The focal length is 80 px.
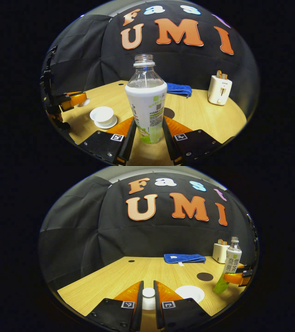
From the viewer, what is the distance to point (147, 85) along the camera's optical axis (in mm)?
81

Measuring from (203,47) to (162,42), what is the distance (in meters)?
0.308

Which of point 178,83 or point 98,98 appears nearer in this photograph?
point 98,98

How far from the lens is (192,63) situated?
1.394 feet

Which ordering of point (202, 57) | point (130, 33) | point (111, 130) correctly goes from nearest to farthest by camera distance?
point (111, 130)
point (202, 57)
point (130, 33)

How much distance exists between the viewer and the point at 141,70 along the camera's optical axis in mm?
91

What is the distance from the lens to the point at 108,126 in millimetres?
184

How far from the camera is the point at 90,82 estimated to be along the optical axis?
0.731 m

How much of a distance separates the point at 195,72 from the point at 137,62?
50.2 centimetres

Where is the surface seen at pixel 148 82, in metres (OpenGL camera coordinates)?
(0.000, 0.003, -0.084)

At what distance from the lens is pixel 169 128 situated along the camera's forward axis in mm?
90

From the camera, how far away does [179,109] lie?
0.986ft

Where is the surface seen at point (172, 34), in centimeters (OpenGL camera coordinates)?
(17.6, 41.8, -38.4)

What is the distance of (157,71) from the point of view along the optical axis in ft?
1.901

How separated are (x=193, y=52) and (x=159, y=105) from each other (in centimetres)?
50.2

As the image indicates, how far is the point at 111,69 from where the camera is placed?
814 mm

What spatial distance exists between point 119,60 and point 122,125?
77.8 cm

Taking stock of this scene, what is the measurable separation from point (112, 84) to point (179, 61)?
670 mm

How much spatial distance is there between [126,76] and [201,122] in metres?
0.777

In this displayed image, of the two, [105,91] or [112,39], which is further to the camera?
[112,39]

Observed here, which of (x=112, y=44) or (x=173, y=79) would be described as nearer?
(x=173, y=79)

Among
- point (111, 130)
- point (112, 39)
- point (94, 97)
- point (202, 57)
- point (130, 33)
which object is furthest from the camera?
point (112, 39)

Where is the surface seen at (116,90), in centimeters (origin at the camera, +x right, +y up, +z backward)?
(-26.2, -4.6, -56.4)
